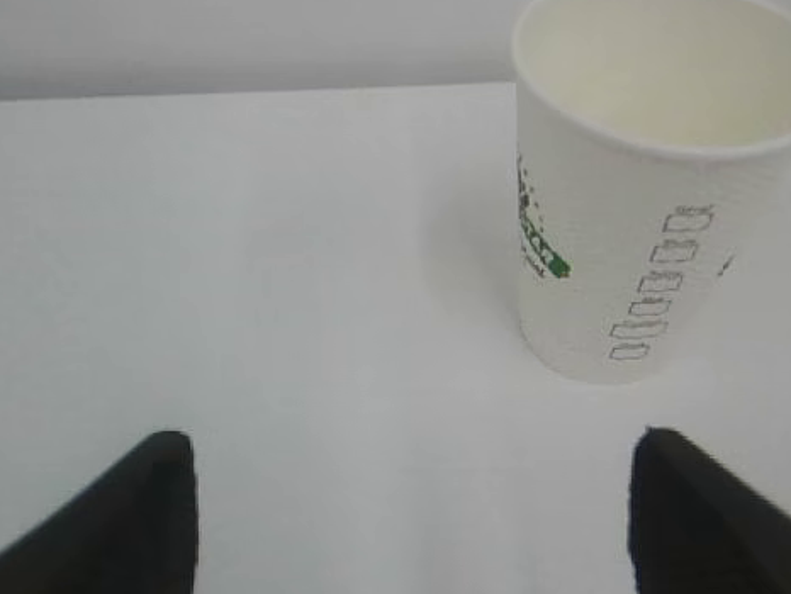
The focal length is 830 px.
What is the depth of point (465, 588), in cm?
24.2
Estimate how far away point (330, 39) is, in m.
0.423
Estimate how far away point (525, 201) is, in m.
0.254
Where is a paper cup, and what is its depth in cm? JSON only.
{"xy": [674, 92], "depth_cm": 27.3}
